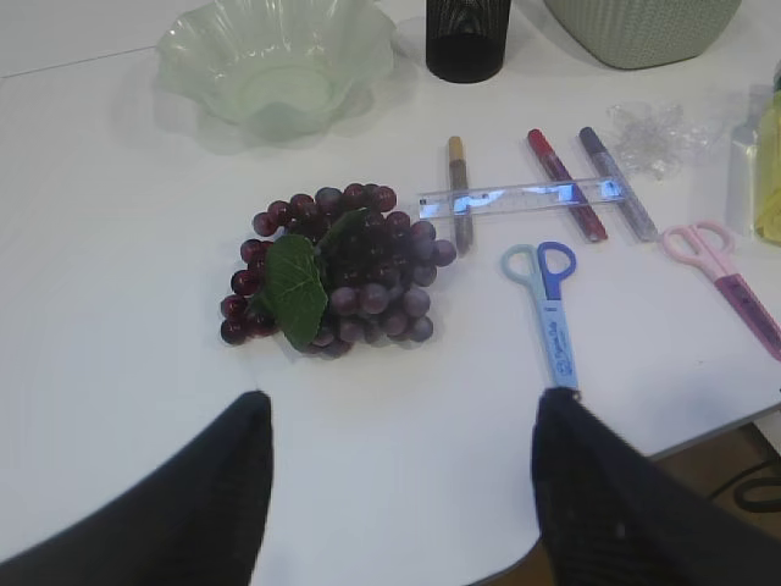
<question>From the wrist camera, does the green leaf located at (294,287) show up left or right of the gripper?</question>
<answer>That's left.</answer>
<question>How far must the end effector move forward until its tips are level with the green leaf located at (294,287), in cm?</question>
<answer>Roughly 25.2 cm ahead of the tips.</answer>
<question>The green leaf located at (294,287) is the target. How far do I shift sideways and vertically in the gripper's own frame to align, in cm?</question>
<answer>It's 6.5 cm to the left and 7.3 cm down in the gripper's frame.</answer>
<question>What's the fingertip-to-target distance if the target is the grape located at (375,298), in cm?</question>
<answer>roughly 24.6 cm</answer>
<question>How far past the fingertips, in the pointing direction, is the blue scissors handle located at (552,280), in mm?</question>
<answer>That'd be 302 mm.</answer>
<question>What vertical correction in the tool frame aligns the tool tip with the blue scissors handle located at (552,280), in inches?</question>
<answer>Move the gripper 3.4 in down.</answer>
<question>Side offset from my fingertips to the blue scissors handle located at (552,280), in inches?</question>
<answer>From here, 4.4 in to the right.</answer>
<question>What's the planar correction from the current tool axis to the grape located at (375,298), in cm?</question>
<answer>In the end effector's frame, pointing the fingers straight at the grape located at (375,298) calls for a shift of 1.4 cm to the left and 7.3 cm down.</answer>
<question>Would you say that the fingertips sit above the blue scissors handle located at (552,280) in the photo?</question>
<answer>No.</answer>
